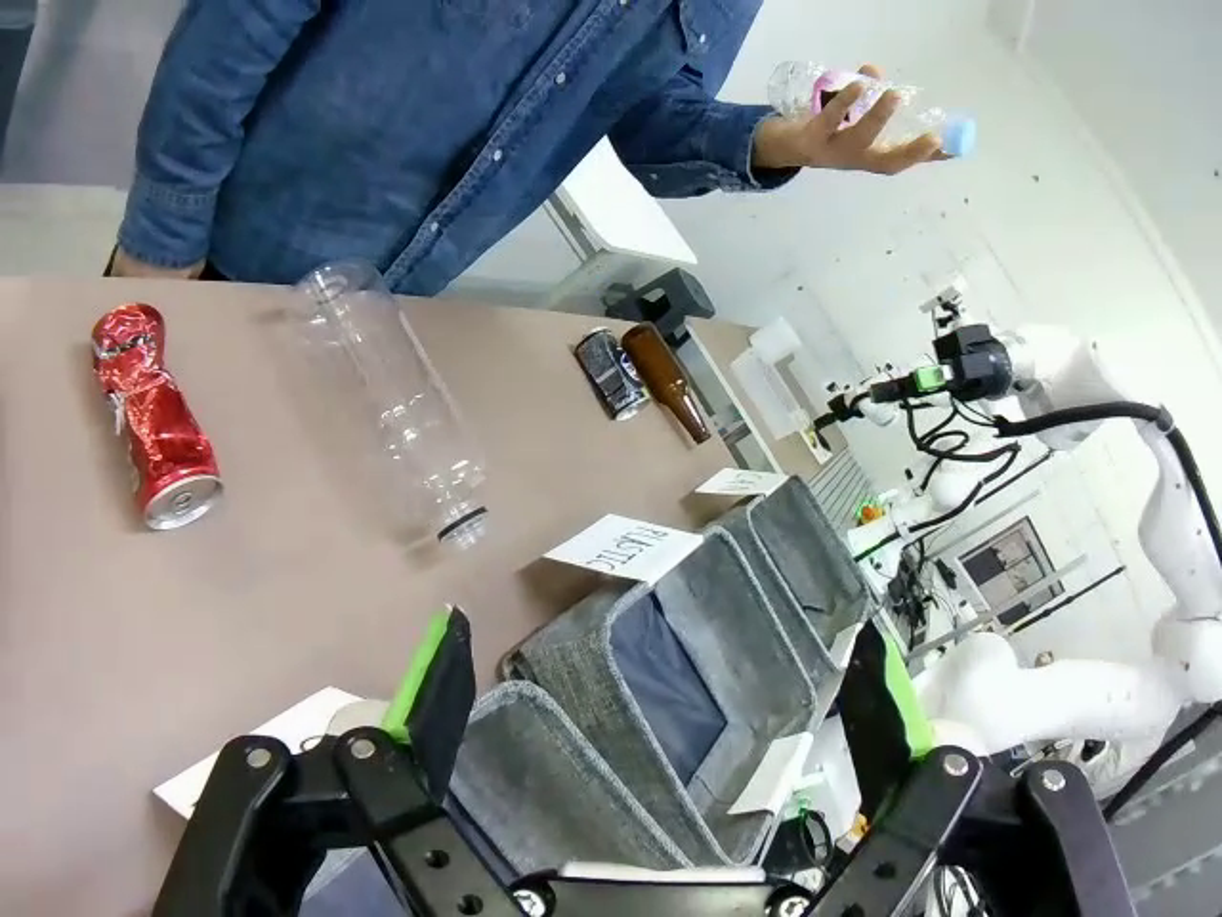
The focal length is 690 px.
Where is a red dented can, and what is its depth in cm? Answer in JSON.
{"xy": [159, 440], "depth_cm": 32.4}
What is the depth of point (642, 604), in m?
0.662
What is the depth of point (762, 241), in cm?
349.2
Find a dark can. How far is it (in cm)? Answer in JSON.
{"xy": [611, 373], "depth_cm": 84.4}
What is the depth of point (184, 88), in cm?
38.3
